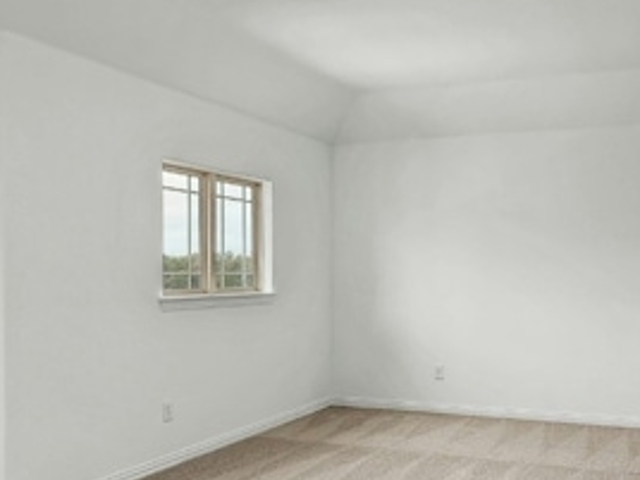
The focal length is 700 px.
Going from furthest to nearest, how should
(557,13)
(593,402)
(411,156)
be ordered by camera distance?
1. (411,156)
2. (593,402)
3. (557,13)

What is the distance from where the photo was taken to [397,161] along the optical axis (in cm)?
643

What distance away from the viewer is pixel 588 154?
220 inches

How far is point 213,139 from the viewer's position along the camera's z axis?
5.24 metres

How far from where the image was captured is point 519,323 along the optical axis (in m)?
5.78

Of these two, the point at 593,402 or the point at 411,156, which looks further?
the point at 411,156

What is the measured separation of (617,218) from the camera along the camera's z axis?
17.8ft

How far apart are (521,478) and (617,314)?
79.6 inches

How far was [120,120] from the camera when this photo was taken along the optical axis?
450 cm

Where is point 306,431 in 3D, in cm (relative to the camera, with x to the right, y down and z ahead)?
(-8, 151, 552)

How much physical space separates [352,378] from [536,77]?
10.2ft

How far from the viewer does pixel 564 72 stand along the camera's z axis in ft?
16.8

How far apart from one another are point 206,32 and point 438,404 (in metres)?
3.50

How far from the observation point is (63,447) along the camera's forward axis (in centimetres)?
401

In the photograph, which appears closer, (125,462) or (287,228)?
(125,462)

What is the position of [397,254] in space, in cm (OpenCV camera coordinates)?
(73, 14, 638)

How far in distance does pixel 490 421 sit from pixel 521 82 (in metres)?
2.76

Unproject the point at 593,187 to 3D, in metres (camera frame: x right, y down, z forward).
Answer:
(2.26, -0.44, 5.55)

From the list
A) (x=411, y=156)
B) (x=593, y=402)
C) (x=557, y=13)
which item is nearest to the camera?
(x=557, y=13)

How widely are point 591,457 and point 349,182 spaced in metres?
3.38

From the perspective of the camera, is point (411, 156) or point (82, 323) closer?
point (82, 323)

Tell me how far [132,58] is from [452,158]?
2.82m

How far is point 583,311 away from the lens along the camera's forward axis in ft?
18.1
